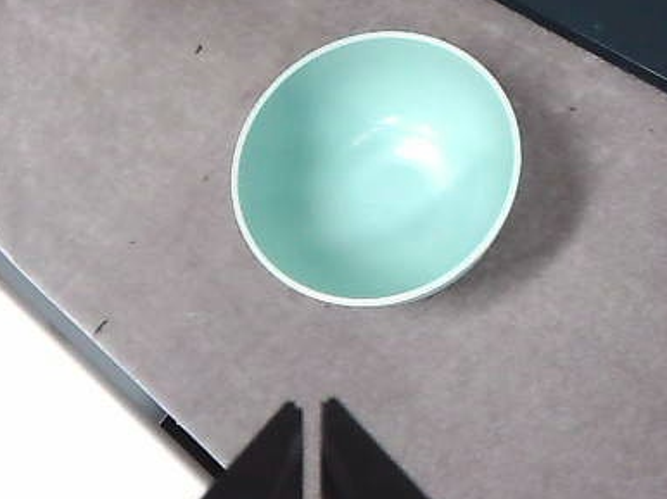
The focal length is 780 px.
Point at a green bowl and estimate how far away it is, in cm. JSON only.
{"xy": [379, 166], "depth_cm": 37.0}
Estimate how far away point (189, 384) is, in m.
0.37
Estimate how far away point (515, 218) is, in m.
0.35
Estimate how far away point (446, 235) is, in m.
0.34
